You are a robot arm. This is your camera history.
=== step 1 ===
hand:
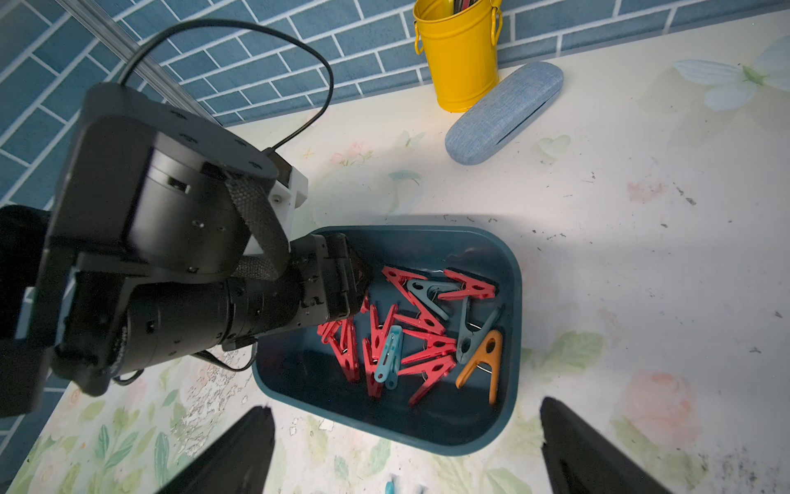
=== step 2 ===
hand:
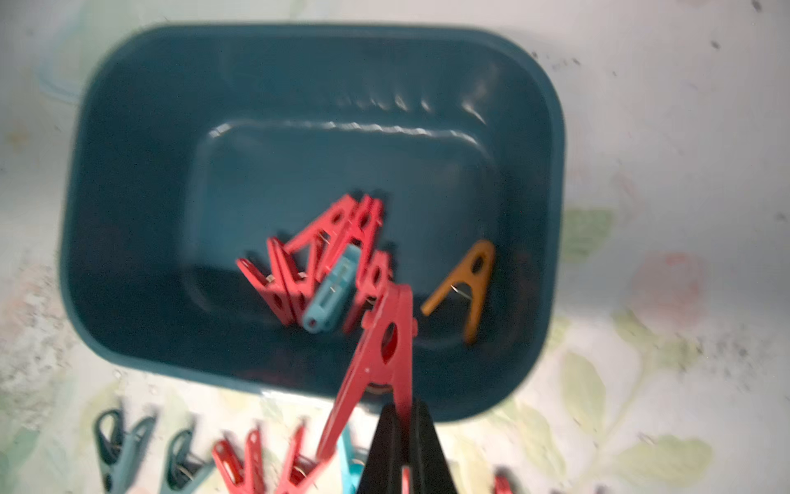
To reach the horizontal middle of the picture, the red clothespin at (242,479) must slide right.
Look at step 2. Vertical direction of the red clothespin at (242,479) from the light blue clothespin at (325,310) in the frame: down
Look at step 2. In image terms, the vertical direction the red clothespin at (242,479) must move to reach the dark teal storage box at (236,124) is up.
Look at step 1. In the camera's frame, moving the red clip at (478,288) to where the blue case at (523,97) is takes 6.7cm to the right, 20.9cm up and 4.9cm forward.
